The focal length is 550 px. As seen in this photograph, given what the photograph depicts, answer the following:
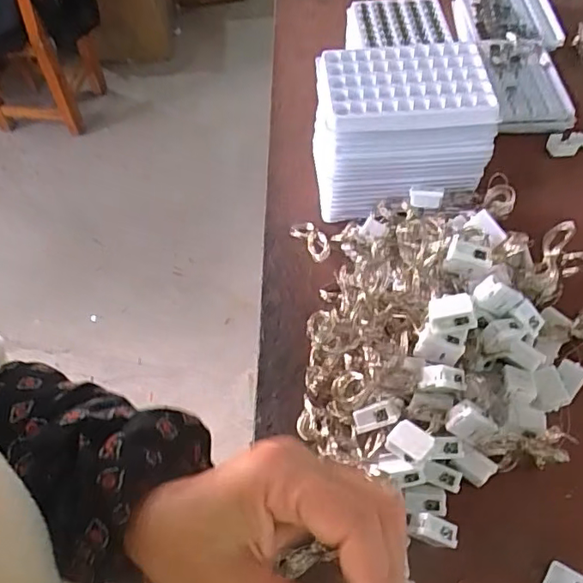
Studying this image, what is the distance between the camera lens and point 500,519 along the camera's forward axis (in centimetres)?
31.9

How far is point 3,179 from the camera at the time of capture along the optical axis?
5.641 feet

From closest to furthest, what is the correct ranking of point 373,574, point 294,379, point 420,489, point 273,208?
point 373,574, point 420,489, point 294,379, point 273,208

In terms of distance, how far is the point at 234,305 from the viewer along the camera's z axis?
1.37 m

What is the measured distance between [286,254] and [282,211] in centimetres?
4.4

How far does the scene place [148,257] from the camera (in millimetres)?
1496

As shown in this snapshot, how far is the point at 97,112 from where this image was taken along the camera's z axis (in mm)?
1938

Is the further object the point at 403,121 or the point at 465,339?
the point at 403,121

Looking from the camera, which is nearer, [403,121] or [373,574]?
[373,574]

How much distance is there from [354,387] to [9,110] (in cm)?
183.7

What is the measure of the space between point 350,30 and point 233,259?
95.4 cm

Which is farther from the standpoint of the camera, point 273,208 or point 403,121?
point 273,208

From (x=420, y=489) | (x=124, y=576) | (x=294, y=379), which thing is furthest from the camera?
(x=294, y=379)

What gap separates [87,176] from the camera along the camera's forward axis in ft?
5.60

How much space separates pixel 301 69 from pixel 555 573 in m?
0.57

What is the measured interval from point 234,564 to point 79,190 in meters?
1.62

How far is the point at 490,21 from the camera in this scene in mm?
662

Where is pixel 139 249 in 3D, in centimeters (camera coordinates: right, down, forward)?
(-39.8, -9.5, 151.3)

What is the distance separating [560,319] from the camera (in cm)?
39.4

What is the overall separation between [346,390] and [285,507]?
0.15 meters

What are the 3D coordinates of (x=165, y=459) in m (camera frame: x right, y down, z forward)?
(-0.059, 0.081, 0.252)

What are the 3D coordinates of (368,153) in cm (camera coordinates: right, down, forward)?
(6.1, -10.1, 44.2)

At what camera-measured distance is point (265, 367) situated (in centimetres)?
41.0
